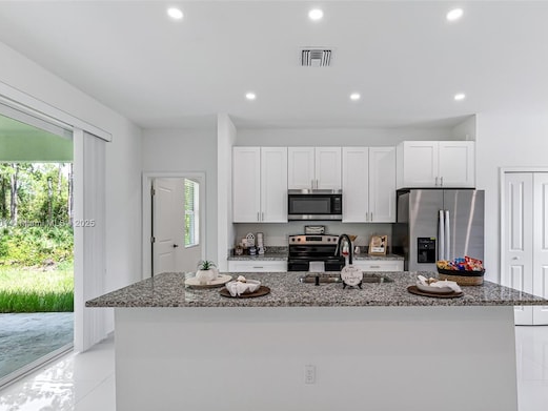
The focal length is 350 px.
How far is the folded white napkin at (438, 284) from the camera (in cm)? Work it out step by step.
Edges: (415, 281), (461, 290)
Physical span: about 27.8 cm
Span in the image = sqrt((461 - 415)^2 + (290 - 281)^2) = 47 px
Depth = focal length * physical span / span in the image = 350 * 27.8 / 47 = 207.0 cm
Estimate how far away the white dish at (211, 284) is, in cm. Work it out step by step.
Edges: (184, 282), (231, 278)
Physical span: about 31.9 cm
Span in the image = sqrt((231 - 184)^2 + (282 - 278)^2) = 47 px
Depth = focal length * physical span / span in the image = 350 * 31.9 / 47 = 237.6 cm
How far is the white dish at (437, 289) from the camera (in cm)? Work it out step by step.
Edges: (416, 287), (454, 291)
Physical span: about 22.7 cm
Span in the image = sqrt((454 - 416)^2 + (291 - 287)^2) = 38 px
Depth = focal length * physical span / span in the image = 350 * 22.7 / 38 = 209.1 cm
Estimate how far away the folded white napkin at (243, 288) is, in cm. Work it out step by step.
Edges: (225, 288), (261, 284)
Physical span: about 21.5 cm
Span in the image = sqrt((261 - 225)^2 + (288 - 284)^2) = 36 px
Depth = focal length * physical span / span in the image = 350 * 21.5 / 36 = 209.0 cm
